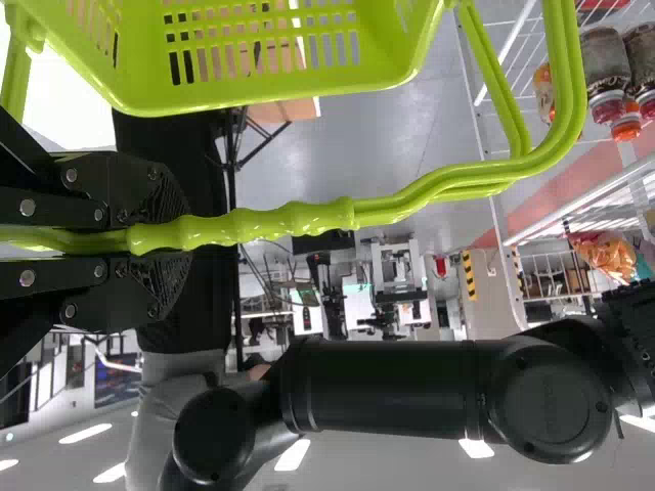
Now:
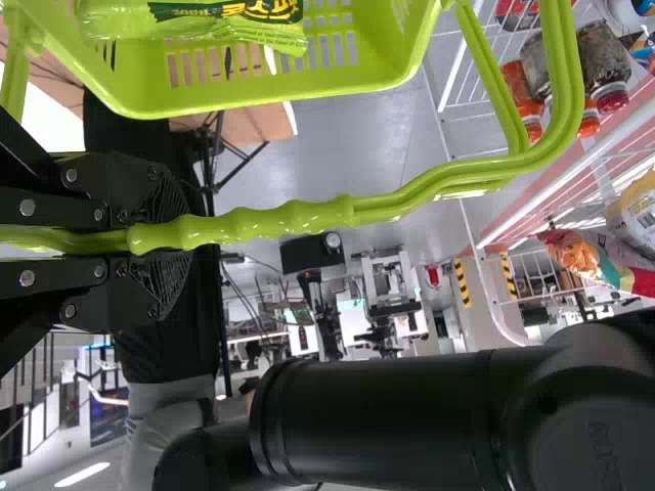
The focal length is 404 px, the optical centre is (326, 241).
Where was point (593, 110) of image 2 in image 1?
[635, 115]
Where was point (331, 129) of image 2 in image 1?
[353, 113]
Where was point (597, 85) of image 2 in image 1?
[644, 89]
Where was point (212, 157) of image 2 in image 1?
[236, 133]
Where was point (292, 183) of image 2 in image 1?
[310, 164]
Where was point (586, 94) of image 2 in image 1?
[633, 97]
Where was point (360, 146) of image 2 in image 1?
[381, 132]
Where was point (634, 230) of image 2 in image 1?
out of view
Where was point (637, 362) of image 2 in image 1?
moved
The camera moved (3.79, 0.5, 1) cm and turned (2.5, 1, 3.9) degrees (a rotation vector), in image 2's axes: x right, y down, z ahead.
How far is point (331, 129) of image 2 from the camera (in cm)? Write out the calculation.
Match in image 1: (353, 113)
Lens distortion: small
Without the rotation = (353, 113) rotated by (-2.5, -1, -3.9) degrees = (338, 131)
Disparity in x = 338 - 331 = 7 px, too small to triangulate
Depth by eye: about 210.0 cm
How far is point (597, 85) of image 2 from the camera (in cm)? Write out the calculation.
Match in image 1: (644, 89)
Lens distortion: small
Without the rotation = (644, 89) rotated by (-2.5, -1, -3.9) degrees = (618, 90)
Disparity in x = 618 - 597 = 21 px
Pixels from centre = 618 - 326 = 292 px
Depth = (focal length * move right - pixels from centre * move ahead) / disparity = (404 * 3.79 - 292 * 1) / 21 = (1531.16 - 292) / 21 = 1239.16 / 21 = 59.0 cm
